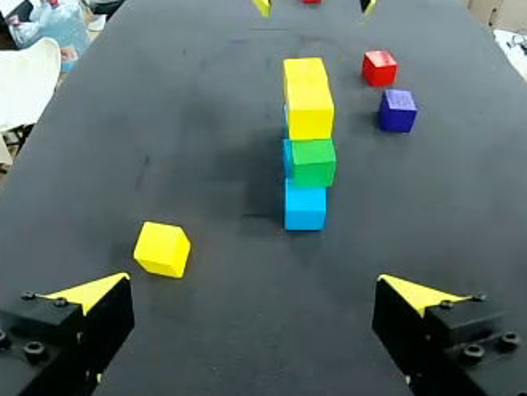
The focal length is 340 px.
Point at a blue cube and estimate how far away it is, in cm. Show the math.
Pixel: (305, 201)
Edges: (285, 205), (324, 205)
Span in pixels = 324 − 285 = 39 px
Real span ≈ 3.0 cm
Distance = focal length × real span ÷ span in pixels = 340 × 3.0 ÷ 39 = 26.2 cm
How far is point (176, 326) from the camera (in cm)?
21.9
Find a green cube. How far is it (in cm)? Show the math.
Pixel: (312, 154)
Edges: (313, 141), (315, 187)
Span in pixels = √((315 − 313)² + (187 − 141)²) = 46 px
Real span ≈ 3.5 cm
Distance = focal length × real span ÷ span in pixels = 340 × 3.5 ÷ 46 = 25.9 cm
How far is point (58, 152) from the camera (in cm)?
34.2
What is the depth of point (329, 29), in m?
0.464
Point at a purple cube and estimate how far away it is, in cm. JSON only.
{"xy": [398, 110], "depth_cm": 30.4}
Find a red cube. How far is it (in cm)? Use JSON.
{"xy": [380, 66], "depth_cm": 35.1}
